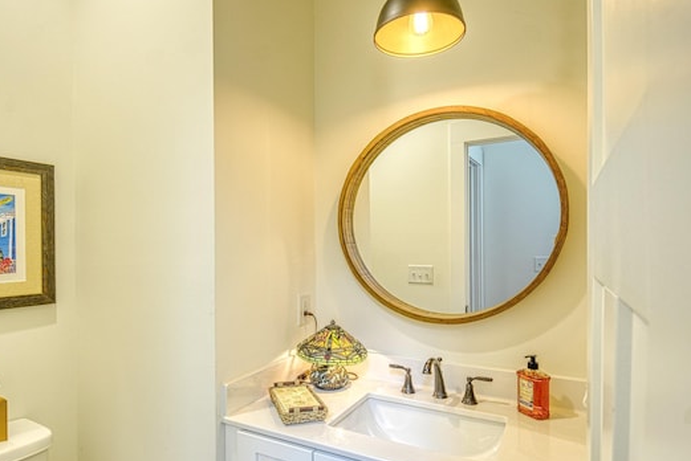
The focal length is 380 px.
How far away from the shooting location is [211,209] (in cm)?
113

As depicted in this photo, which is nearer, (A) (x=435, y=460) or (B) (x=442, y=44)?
(A) (x=435, y=460)

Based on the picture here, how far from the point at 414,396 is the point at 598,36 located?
1131mm

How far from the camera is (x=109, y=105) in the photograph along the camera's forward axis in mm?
1386

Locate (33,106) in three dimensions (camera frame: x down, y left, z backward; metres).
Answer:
(-0.43, 1.10, -1.36)

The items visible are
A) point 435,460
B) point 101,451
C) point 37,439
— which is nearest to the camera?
point 435,460

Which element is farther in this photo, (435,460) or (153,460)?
(153,460)

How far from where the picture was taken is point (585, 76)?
1.20m

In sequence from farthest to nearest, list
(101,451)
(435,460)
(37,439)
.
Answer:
1. (101,451)
2. (37,439)
3. (435,460)

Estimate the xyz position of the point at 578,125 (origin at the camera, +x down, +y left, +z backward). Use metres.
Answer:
(-0.33, -0.73, -1.20)

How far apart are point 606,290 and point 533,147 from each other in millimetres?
914

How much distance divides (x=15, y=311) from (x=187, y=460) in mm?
775

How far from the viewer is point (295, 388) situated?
1.25 metres

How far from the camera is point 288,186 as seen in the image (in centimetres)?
147

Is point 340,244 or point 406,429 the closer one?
point 406,429

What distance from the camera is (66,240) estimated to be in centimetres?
144

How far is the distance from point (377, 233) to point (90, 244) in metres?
1.08

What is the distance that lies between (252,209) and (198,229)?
20 cm

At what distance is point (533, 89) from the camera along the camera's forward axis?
4.18ft

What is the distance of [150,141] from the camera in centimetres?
127

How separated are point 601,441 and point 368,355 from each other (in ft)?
3.43

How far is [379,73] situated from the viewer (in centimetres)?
153

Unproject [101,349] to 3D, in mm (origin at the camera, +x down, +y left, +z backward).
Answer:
(435, 891, -1359)
